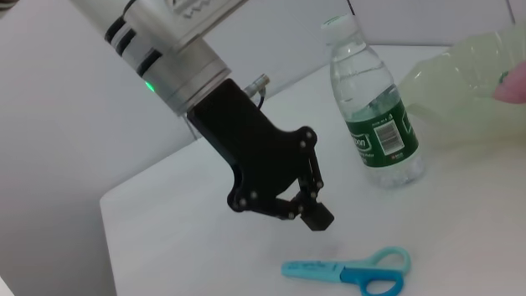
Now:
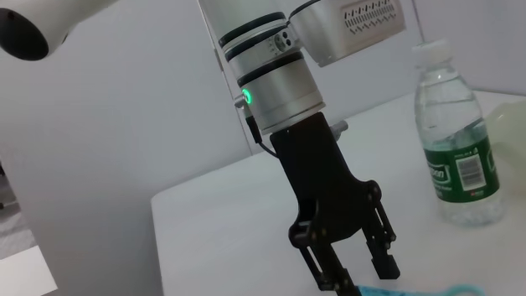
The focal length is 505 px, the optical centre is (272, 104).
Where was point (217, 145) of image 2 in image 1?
[159, 135]
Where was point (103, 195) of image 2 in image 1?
[48, 204]
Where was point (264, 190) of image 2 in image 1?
[208, 176]
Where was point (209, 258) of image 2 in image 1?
[158, 254]
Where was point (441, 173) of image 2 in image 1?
[363, 142]
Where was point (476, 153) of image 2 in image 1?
[391, 118]
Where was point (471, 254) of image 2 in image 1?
[397, 214]
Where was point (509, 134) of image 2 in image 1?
[427, 91]
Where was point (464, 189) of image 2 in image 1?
[385, 153]
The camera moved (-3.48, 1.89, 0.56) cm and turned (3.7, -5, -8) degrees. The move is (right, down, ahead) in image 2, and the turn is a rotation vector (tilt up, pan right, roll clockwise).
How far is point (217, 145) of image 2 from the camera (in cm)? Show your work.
In image 1: (159, 135)
Lens distortion: small
Without the rotation = (159, 135) rotated by (-3.7, 5, 8) degrees = (199, 154)
Disparity in x = 199 - 217 = -18 px
Pixels from centre = 199 - 272 = -73 px
Depth = (focal length × move right - pixels from centre × move ahead) / disparity = (505 × (-3.48) - (-73) × 0.56) / (-18) = (-1757.4 - (-40.88)) / (-18) = -1716.52 / (-18) = 95.4 cm
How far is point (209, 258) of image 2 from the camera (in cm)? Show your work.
In image 1: (158, 254)
Lens distortion: small
Without the rotation = (158, 254) rotated by (-3.7, 5, 8) degrees = (180, 273)
Disparity in x = 180 - 209 = -29 px
Pixels from centre = 180 - 272 = -92 px
Depth = (focal length × move right - pixels from centre × move ahead) / disparity = (505 × (-3.48) - (-92) × 0.56) / (-29) = (-1757.4 - (-51.52)) / (-29) = -1705.88 / (-29) = 58.8 cm
